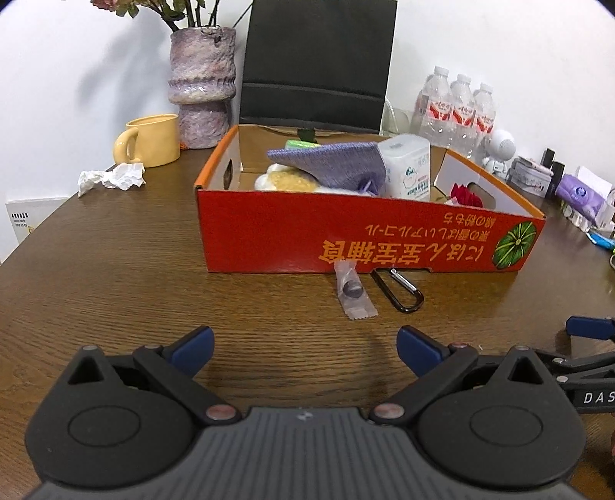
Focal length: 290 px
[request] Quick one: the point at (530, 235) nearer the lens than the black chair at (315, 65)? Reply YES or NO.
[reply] YES
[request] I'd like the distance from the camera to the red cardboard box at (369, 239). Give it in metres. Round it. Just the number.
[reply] 0.21
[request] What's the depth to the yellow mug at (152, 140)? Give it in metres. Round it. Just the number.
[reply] 0.38
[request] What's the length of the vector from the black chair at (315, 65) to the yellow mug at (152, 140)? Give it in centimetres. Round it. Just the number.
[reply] 30
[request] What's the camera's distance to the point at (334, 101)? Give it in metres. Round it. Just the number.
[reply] 0.45
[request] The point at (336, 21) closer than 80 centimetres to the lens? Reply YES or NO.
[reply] YES
